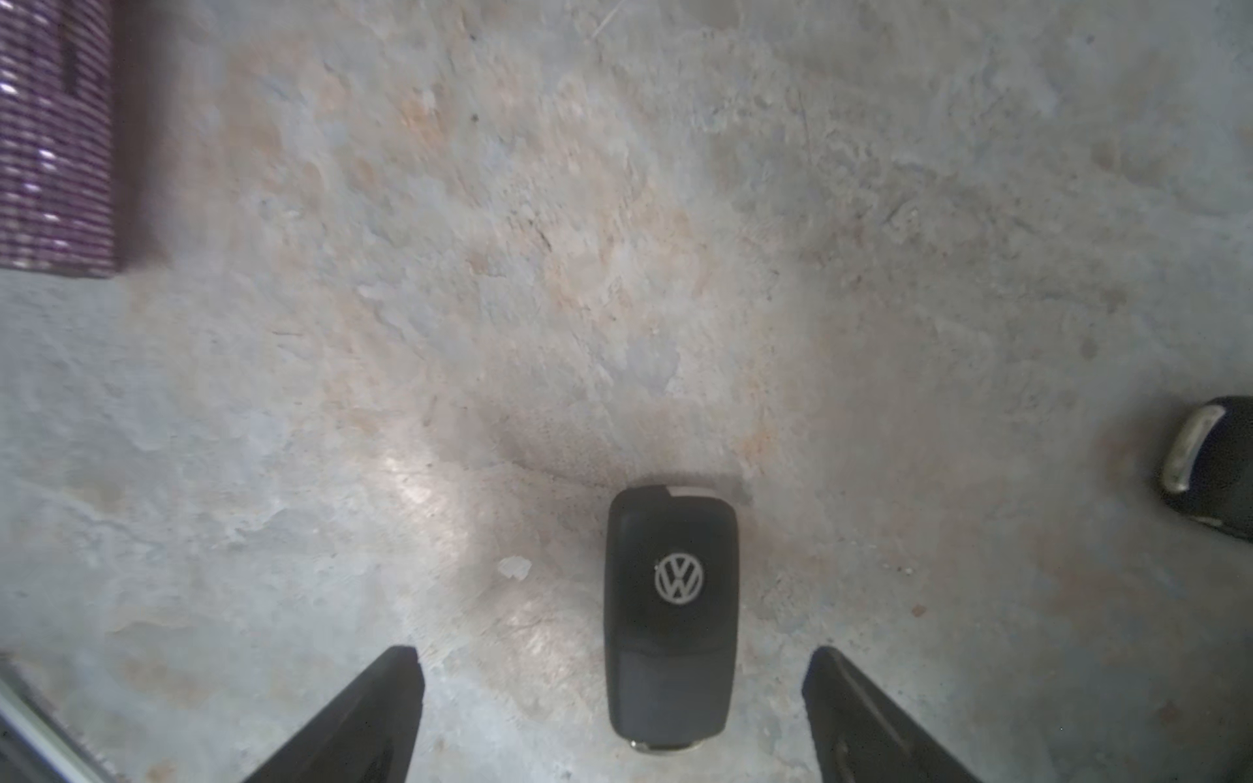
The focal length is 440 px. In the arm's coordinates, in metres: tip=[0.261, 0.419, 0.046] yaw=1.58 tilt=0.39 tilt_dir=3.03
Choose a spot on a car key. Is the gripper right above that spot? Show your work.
Car key: at (670, 620)
Where the gripper would land: (610, 617)
Offset right in the picture ≈ 0.015 m
Offset up in the picture ≈ 0.000 m
Picture right, in the arm's axes = (cos(yaw), sin(yaw)) = (cos(1.58), sin(1.58)) = (-0.009, 1.000)
Picture up, in the arm's axes = (-sin(yaw), cos(yaw)) = (-1.000, -0.009)
Move = offset right × picture right + offset up × picture up = 0.015 × (-0.009, 1.000) + 0.000 × (-1.000, -0.009) = (0.000, 0.015) m
New position = tip + move = (0.261, 0.419) + (0.000, 0.015) = (0.261, 0.434) m
Distance to move = √(0.000² + 0.015²) = 0.015 m
Lined up (within 0.02 m)? 0.015 < 0.02, so yes
